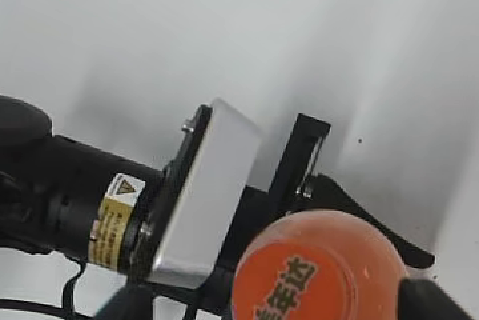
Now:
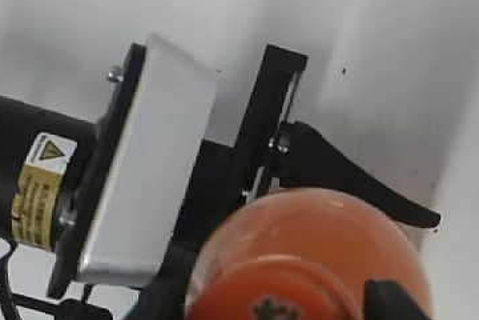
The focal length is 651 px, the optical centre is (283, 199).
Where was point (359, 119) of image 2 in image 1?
[372, 179]
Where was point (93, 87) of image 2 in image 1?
[154, 143]
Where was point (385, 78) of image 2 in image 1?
[394, 146]
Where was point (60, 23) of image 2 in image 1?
[131, 91]
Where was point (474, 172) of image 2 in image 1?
[466, 228]
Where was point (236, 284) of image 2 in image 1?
[272, 251]
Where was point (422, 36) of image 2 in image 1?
[426, 114]
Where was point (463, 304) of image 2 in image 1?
out of view
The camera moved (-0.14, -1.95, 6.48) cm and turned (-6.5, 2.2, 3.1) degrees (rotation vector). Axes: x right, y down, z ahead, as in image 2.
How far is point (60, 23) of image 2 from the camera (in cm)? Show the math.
In image 1: (131, 91)
Lens distortion: small
Without the rotation = (131, 91) rotated by (6.5, -2.2, -3.1) degrees = (92, 21)
Parallax in x = 92 − 60 = 32 px
Pixels from centre = 92 − 283 = -191 px
Depth = (focal length × move right − pixels from centre × move ahead) / parallax = (651 × (-0.14) − (-191) × 6.48) / 32 = (-91.14 − (-1237.68)) / 32 = 1146.54 / 32 = 35.8 cm
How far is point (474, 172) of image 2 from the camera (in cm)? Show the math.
In image 1: (466, 228)
Lens distortion: small
Without the rotation = (466, 228) rotated by (6.5, -2.2, -3.1) degrees = (439, 145)
Parallax in x = 439 − 474 = -35 px
Pixels from centre = 439 − 283 = 156 px
Depth = (focal length × move right − pixels from centre × move ahead) / parallax = (651 × (-0.14) − 156 × 6.48) / (-35) = (-91.14 − 1010.88) / (-35) = -1102.02 / (-35) = 31.5 cm
